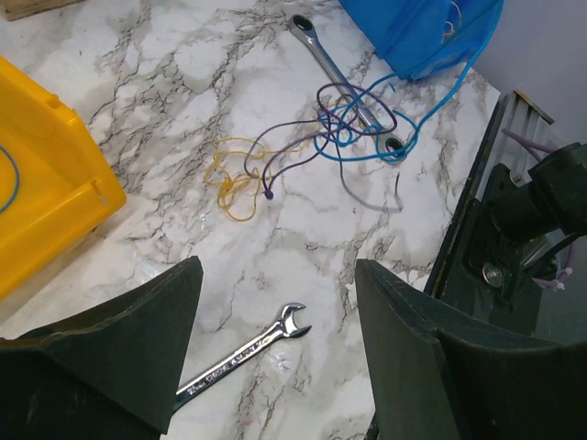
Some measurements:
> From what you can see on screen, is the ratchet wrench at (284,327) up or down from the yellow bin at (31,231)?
down
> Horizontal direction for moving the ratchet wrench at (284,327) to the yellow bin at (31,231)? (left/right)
left
